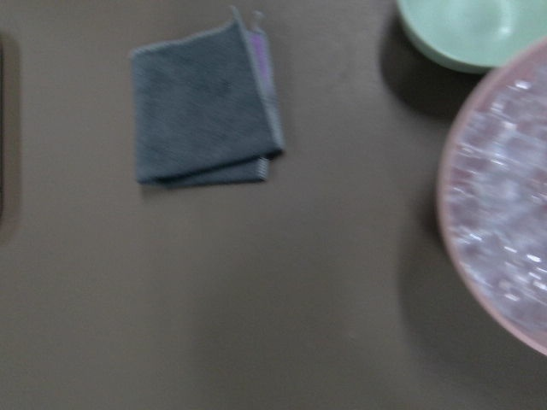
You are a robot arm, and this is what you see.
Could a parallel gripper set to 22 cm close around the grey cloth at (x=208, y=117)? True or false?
true
